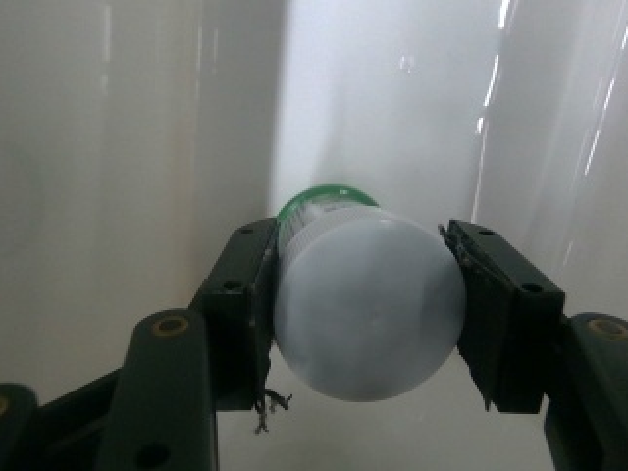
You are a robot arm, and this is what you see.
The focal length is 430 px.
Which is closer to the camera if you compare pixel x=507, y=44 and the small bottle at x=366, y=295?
The small bottle at x=366, y=295.
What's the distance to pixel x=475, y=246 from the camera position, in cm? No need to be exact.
About 9 cm.
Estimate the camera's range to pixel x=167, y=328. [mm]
About 70 mm.
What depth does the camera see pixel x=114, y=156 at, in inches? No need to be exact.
About 6 in.
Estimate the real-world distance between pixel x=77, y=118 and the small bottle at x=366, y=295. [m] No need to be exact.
About 0.13 m.
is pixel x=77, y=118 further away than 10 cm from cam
Yep.
